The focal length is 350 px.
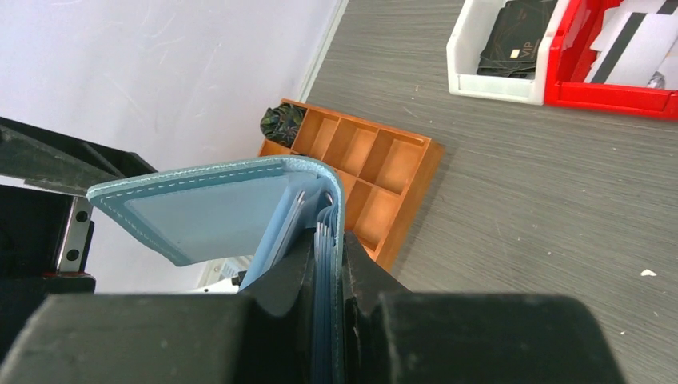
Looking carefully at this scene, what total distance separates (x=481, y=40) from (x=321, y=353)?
1.623 feet

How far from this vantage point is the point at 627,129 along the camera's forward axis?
1.198 feet

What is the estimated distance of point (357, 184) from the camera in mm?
523

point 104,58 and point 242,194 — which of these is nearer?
point 242,194

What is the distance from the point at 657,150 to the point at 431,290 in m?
0.29

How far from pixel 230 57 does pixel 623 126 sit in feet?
2.04

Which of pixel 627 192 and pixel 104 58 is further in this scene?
pixel 104 58

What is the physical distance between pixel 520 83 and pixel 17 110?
2.208 feet

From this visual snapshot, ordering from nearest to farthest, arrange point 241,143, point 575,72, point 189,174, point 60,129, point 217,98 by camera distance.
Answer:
point 189,174 → point 575,72 → point 60,129 → point 217,98 → point 241,143

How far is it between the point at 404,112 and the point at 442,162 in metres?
0.11

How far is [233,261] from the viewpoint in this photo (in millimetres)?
735

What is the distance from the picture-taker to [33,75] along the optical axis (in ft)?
1.59

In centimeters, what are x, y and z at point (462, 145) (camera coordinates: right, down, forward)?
(17.7, -7.1, 47.7)

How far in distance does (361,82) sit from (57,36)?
0.47 m

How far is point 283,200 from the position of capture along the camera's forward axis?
11.6 cm

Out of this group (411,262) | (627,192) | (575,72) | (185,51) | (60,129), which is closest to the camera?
(627,192)

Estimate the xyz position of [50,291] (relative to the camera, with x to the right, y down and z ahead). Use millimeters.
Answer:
(-136, 46, 163)

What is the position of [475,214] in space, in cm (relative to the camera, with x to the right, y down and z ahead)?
(18.2, 2.3, 44.6)

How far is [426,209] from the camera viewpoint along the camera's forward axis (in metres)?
0.49

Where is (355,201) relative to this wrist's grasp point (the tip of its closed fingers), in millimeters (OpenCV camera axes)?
(35, -11, 386)

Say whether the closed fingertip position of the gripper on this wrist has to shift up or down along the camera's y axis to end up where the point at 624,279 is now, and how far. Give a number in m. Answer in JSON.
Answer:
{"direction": "down", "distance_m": 0.065}

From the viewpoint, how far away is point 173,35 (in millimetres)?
586

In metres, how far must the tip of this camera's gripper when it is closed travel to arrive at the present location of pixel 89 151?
0.13

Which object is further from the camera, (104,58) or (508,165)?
(104,58)

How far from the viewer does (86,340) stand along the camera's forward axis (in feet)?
0.10

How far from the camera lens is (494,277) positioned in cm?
41.6

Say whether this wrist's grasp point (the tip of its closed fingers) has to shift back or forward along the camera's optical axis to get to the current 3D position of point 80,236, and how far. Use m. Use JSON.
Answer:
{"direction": "forward", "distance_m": 0.031}
